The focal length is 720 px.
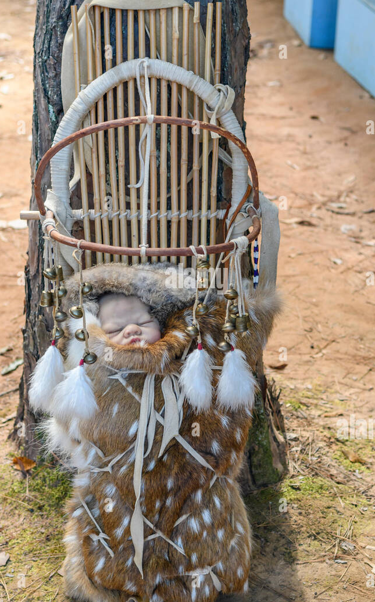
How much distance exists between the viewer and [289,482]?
10.1 ft

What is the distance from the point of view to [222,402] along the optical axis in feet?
7.36

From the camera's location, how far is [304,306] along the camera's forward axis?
430cm

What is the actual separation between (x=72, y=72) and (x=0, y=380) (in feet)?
6.01

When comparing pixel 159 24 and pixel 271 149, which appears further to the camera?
pixel 271 149

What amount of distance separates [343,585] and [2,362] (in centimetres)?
207

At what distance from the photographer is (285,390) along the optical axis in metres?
3.61

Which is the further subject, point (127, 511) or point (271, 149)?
point (271, 149)

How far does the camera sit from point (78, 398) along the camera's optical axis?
216cm

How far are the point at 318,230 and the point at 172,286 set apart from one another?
9.78 feet

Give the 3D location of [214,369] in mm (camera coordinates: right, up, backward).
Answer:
(86, -218, -2306)

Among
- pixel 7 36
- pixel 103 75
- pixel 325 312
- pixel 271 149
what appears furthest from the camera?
pixel 7 36

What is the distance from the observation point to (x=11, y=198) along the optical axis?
5.35 metres

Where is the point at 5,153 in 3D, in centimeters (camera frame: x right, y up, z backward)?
(-148, 120, -590)

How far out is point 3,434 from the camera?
11.0 feet

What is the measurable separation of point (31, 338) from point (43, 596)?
3.27ft

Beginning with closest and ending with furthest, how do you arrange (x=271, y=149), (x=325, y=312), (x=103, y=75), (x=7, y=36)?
(x=103, y=75)
(x=325, y=312)
(x=271, y=149)
(x=7, y=36)

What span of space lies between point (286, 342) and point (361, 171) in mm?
2304

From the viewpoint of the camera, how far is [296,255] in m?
4.81

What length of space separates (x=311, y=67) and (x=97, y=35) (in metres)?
5.61

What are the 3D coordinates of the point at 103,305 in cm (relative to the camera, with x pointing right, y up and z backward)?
(-28, -1, -236)

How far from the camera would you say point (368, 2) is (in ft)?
21.7
